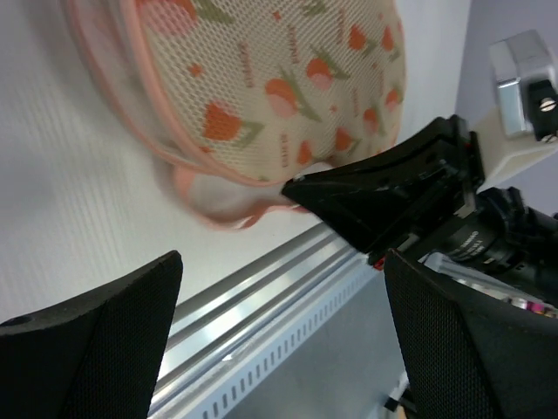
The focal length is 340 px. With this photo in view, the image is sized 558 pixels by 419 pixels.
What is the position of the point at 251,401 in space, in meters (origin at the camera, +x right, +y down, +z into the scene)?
(-0.033, 0.196, 0.350)

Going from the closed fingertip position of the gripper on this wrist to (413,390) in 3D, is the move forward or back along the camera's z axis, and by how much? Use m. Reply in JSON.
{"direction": "back", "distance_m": 0.037}

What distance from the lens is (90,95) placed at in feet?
0.567

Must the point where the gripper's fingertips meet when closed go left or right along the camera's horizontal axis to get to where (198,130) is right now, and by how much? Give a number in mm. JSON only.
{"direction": "left", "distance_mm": 37}

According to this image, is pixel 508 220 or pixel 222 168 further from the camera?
pixel 508 220

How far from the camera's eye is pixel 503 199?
22.0 cm

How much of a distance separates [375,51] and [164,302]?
0.833ft

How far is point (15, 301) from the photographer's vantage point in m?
0.169

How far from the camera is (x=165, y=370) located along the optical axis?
25.3 cm

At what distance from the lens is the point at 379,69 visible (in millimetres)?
290

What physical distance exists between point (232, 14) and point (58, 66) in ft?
0.282

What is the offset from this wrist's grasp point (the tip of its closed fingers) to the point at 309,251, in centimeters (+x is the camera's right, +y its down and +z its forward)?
(3.0, 2.5, 22.0)

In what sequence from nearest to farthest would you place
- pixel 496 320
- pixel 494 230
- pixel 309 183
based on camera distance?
pixel 496 320, pixel 494 230, pixel 309 183

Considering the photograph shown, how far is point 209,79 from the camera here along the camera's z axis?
0.507 ft

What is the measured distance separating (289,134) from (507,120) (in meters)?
0.119

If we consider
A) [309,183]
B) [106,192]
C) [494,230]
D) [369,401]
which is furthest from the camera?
[369,401]

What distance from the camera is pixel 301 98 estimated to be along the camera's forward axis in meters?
0.217

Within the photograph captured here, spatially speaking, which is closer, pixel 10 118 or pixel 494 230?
pixel 10 118

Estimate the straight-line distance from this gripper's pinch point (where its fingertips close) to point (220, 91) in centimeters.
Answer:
8.1

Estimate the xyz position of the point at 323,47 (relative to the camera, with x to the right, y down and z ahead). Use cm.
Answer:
(2.6, -10.9, 22.7)

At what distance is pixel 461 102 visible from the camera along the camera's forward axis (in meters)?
0.677

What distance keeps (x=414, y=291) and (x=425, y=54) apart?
479mm

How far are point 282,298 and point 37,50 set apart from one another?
10.91 inches

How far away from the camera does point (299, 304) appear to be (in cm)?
37.4

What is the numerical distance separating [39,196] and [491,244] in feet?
0.856

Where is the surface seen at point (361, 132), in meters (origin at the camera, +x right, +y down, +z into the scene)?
(0.065, -0.067, 0.288)
